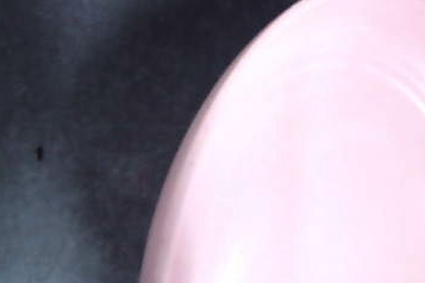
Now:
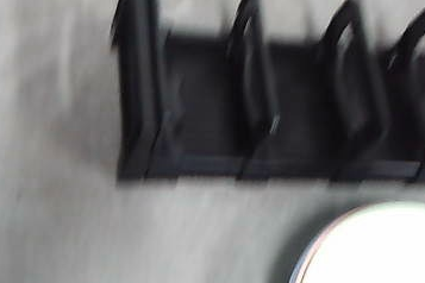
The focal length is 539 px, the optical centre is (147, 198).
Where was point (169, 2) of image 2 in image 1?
out of view
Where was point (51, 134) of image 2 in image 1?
out of view
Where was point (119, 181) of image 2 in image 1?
out of view
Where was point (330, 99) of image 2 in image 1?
out of view
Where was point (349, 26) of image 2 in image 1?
out of view
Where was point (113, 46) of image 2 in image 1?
out of view
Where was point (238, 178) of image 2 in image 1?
out of view
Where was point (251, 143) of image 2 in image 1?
out of view
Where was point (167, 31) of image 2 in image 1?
out of view
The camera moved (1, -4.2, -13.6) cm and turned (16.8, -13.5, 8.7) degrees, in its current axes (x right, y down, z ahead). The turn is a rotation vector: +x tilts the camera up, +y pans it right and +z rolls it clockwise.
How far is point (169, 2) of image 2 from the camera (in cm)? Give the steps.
In image 1: out of view, so can't triangulate
Estimated depth ≈ 42.9 cm
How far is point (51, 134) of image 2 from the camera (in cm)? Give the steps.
In image 1: out of view, so can't triangulate
Estimated depth ≈ 36.9 cm
